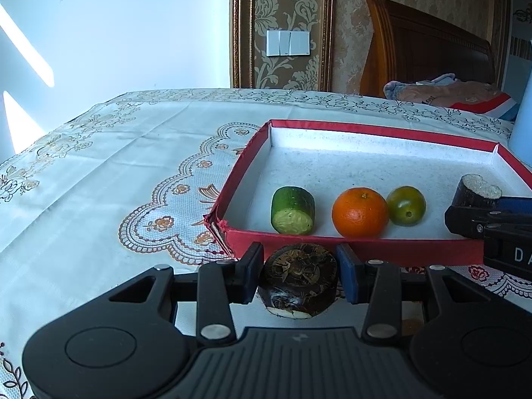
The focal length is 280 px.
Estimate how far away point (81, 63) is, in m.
0.59
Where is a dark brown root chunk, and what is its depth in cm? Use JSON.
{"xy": [300, 275], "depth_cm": 12.4}
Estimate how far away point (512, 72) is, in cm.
254.1
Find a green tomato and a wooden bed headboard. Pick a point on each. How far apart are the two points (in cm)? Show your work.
Green tomato: at (407, 205), depth ≈ 21.3 cm
Wooden bed headboard: at (427, 41), depth ≈ 128.5 cm
Gap across the image ≈ 97.6 cm
Depth gap = 128.5 - 21.3 = 107.2 cm
Total distance = √(gap across the image² + depth gap²) = √(97.6² + 107.2²) = 145.0 cm
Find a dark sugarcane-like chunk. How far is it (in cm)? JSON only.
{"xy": [477, 189], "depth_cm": 16.4}
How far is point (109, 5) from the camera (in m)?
0.56
